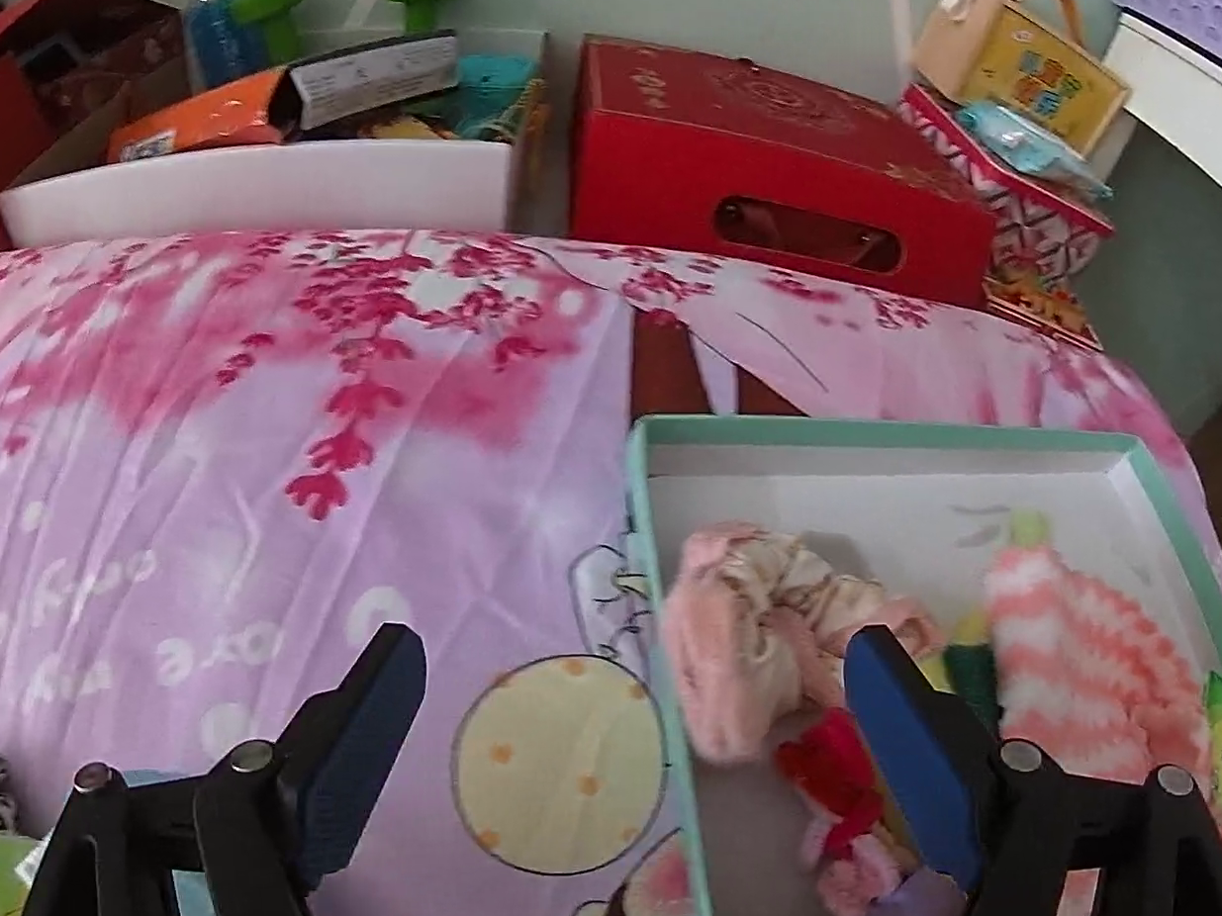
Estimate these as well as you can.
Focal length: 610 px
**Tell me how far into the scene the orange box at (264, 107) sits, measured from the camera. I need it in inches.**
Roughly 9.5in

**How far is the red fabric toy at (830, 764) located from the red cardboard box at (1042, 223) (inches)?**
Roughly 21.7in

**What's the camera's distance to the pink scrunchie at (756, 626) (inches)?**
Roughly 5.7in

